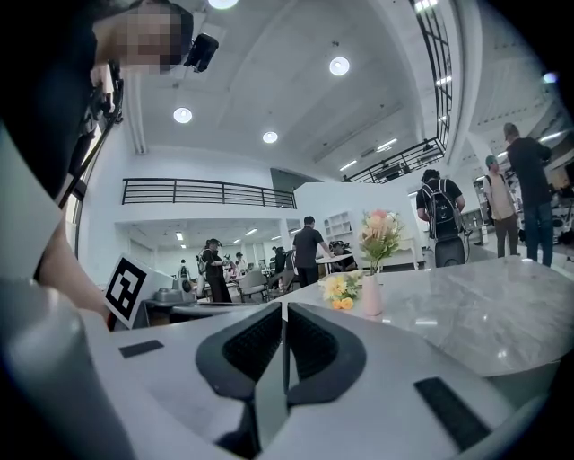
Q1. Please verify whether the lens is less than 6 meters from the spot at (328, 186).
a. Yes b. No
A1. a.

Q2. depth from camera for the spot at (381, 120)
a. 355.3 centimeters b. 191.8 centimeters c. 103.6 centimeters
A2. a.

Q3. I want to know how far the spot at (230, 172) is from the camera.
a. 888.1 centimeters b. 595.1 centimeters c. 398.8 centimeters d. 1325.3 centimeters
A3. c.

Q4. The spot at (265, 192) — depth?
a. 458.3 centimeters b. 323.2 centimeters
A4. a.

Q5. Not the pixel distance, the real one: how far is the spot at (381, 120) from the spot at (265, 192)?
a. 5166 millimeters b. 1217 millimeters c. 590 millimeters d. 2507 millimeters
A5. a.

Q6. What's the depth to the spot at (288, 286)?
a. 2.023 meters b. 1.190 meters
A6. a.

